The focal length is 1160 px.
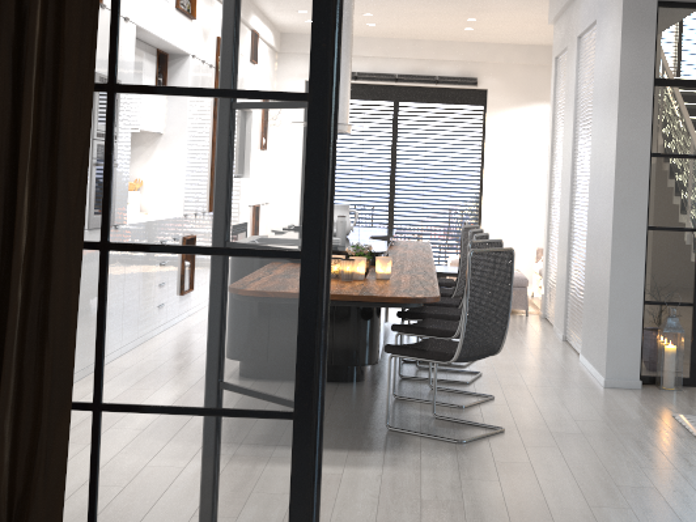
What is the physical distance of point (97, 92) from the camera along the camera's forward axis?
381cm

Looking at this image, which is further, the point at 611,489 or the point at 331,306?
the point at 331,306

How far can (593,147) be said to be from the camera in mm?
8872

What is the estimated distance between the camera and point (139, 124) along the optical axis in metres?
3.81

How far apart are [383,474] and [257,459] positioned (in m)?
1.66

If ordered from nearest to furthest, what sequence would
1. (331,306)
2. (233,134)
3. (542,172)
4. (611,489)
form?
1. (233,134)
2. (611,489)
3. (331,306)
4. (542,172)

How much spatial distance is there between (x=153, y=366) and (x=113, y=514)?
50 centimetres

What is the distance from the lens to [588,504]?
501 cm

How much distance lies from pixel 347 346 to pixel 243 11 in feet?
13.4

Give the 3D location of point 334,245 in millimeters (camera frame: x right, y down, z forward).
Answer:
(-89, -108, 7819)

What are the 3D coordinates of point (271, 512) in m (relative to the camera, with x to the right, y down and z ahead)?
(-0.25, 0.81, 3.87)

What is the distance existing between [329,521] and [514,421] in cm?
227

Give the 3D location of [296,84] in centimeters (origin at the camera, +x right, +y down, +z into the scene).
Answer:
(-17, -57, 376)

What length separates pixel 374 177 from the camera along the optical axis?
54.7ft

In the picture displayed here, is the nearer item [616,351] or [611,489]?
[611,489]

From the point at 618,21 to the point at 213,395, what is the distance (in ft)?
16.8

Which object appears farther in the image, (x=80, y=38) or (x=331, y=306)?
(x=331, y=306)

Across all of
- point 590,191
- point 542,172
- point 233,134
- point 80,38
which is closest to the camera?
point 80,38

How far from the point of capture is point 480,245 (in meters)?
7.08

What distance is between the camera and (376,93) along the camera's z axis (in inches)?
643

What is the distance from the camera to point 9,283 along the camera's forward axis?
11.7 ft

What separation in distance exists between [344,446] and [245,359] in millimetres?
2223

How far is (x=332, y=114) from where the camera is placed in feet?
12.3
